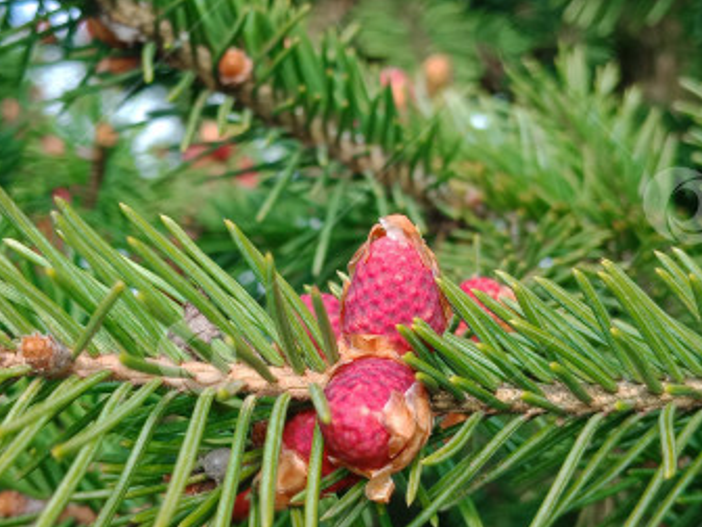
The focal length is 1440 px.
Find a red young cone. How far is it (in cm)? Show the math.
Position in the image: (391, 287)
Endpoints: (377, 350), (408, 220)
Size in pixels = √((408 - 377)² + (350 - 220)²) = 134 px
Physical size ≈ 1.7 cm
Distance = focal length · physical size / size in pixels = 1440 · 1.7 / 134 = 18.3 cm
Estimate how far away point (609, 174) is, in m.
0.281
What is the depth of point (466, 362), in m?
0.176
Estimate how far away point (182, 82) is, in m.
0.274
